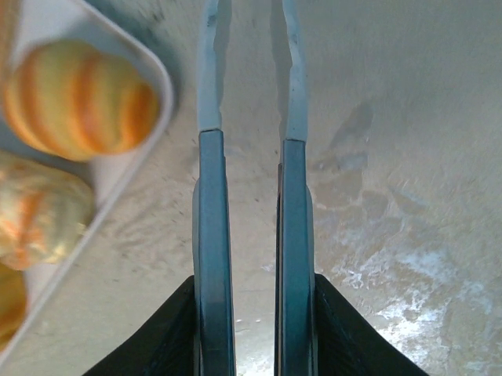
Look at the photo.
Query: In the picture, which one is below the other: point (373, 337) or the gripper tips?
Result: Point (373, 337)
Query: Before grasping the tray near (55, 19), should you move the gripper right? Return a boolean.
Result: False
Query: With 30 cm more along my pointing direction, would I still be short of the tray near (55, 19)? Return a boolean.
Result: False
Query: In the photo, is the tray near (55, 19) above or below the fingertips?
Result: Above
